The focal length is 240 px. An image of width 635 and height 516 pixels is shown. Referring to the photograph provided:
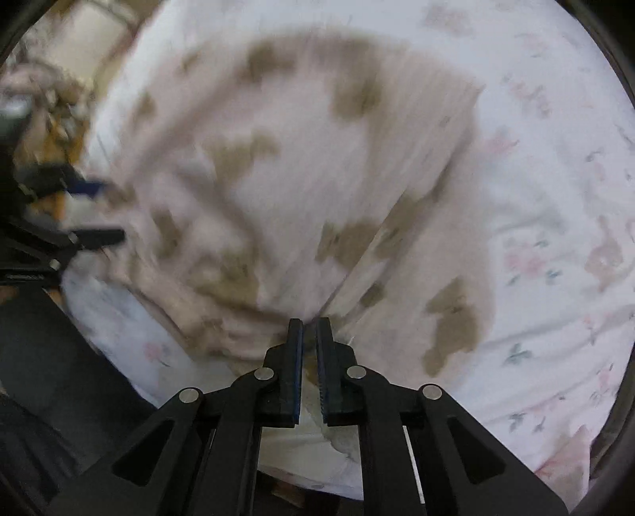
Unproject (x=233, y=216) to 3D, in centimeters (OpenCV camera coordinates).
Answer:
(-4.0, -2.6, 12.4)

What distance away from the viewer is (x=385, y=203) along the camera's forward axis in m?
0.115

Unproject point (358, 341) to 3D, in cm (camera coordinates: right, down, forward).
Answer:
(2.6, 4.0, 12.6)

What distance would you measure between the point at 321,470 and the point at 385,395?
0.381ft

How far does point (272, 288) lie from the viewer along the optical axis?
12.7cm

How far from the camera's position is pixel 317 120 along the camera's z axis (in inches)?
4.37

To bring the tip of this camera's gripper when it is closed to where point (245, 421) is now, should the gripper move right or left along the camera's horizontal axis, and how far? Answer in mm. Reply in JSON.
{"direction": "left", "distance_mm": 19}

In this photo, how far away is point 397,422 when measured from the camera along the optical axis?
5.4 centimetres

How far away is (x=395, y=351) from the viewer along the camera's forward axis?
4.79 inches

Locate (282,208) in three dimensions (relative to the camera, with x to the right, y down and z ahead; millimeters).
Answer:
(-13, -29, 119)

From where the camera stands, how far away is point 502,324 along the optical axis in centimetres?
10.8

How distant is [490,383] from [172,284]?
211mm

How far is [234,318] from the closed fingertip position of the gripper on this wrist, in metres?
0.044

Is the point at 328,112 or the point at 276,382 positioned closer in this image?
the point at 276,382

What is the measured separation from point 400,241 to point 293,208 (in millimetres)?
57

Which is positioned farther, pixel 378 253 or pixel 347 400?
pixel 378 253

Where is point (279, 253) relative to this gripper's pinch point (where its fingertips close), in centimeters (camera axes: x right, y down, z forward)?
(-1.6, -4.3, -0.6)

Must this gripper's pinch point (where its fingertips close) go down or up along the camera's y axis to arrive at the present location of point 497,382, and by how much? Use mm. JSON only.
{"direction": "down", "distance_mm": 36}

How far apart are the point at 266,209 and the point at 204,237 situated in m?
0.040

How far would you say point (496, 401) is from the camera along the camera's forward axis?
0.346 ft

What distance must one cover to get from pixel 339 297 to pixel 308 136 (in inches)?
3.33

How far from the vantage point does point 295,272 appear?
0.124 m

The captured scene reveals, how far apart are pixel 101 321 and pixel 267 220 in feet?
0.674

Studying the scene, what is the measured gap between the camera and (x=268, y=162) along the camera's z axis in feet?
0.382

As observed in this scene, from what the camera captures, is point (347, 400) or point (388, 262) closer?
point (347, 400)
